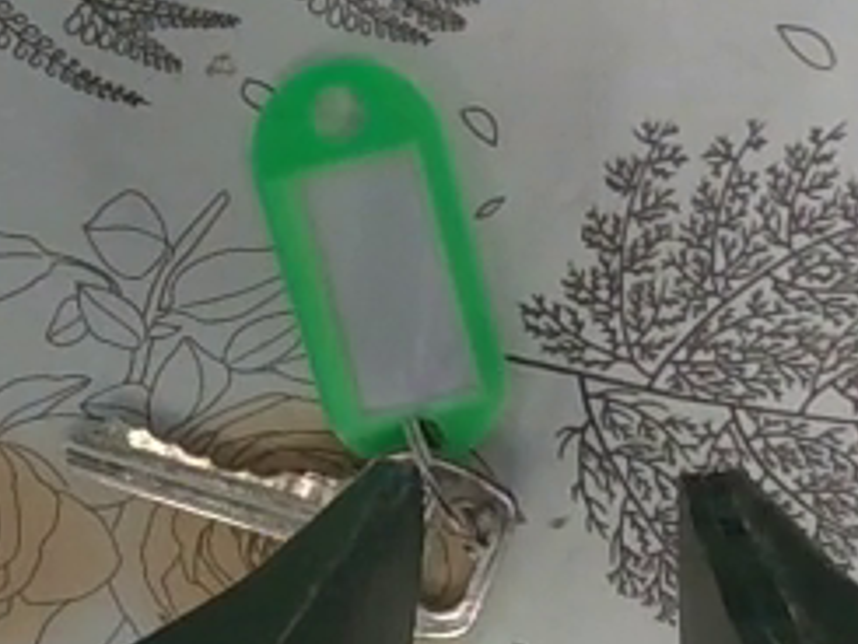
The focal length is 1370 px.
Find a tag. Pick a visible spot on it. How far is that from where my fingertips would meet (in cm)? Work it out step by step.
Where the fingertips would meet: pixel (540, 507), depth ≈ 14.9 cm
Tag: pixel (362, 197), depth ≈ 15.7 cm
Forward = object depth - fingertip depth = 15.7 - 14.9 = 0.8 cm
Right of the fingertips ≈ -2.1 cm
Down from the fingertips ≈ -3.5 cm
Total distance = √(forward² + right² + down²) = √(0.8² + (-2.1)² + (-3.5)²) = 4.2 cm
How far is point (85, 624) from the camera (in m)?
0.163
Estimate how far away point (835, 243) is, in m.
0.168
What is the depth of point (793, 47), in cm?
16.2
